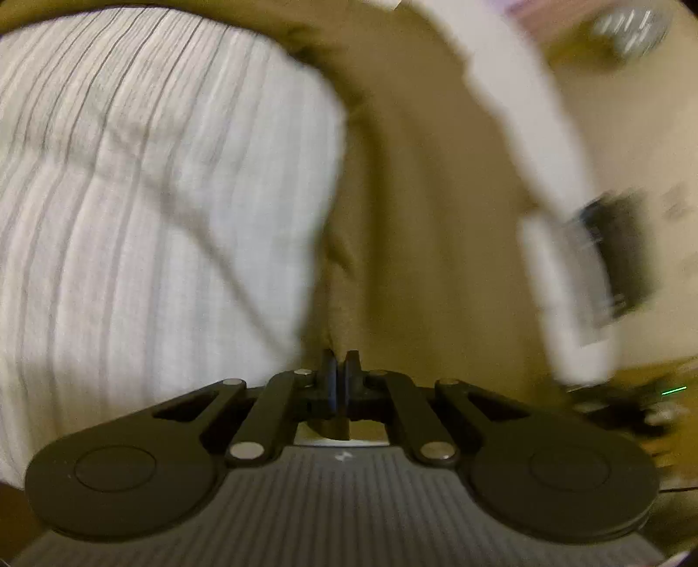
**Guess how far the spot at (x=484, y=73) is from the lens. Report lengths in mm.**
Looks like 501 mm.

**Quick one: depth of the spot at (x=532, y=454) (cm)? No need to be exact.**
Roughly 6 cm.

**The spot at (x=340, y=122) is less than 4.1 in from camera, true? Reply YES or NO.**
NO

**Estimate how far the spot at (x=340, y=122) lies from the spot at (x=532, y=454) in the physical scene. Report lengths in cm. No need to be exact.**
25 cm

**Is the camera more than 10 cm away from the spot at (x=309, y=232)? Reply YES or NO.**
YES

